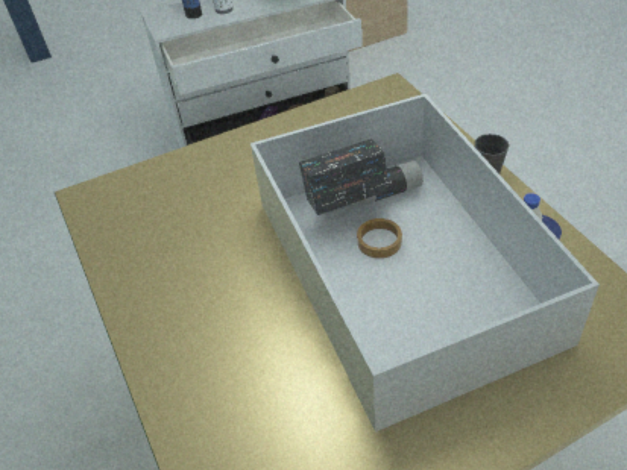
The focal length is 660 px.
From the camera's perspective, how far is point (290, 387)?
115.2cm

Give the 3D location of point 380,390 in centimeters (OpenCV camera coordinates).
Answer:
(10.1, 23.4, 99.3)

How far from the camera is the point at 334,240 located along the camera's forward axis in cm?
138.3

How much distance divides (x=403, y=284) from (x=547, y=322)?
31.4 cm

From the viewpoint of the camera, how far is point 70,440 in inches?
77.23

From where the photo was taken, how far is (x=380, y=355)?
3.859 ft

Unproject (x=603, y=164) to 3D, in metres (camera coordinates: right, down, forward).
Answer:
(1.168, -0.285, 2.593)

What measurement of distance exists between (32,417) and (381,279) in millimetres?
1284

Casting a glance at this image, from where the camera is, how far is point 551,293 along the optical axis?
1171 mm

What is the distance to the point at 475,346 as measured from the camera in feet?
3.330

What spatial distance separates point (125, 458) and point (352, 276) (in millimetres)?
1007

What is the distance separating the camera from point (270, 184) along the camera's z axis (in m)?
1.277

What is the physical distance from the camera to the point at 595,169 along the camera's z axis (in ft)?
8.456

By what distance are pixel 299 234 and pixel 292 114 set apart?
0.622m

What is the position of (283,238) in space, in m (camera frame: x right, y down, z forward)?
(-0.060, 0.008, 1.351)

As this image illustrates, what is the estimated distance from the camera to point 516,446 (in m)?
1.036

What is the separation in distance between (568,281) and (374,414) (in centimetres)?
40.2
